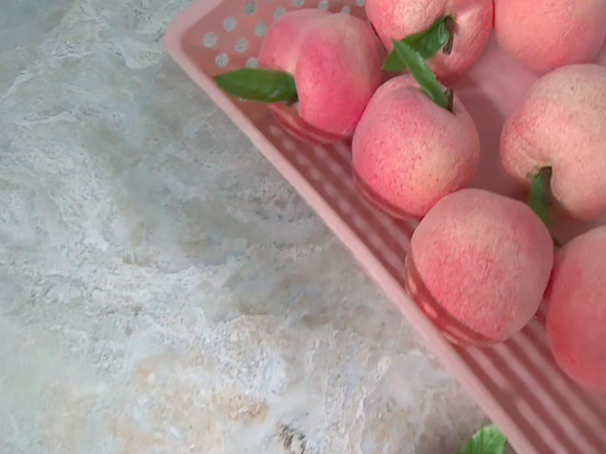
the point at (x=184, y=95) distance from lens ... 0.387 m
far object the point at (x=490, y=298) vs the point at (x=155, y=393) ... The point at (x=155, y=393)
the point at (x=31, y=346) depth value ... 0.341 m
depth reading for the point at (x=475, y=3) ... 0.277 m
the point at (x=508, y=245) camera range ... 0.200 m
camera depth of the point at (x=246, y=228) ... 0.332 m
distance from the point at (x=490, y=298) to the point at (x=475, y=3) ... 0.175 m
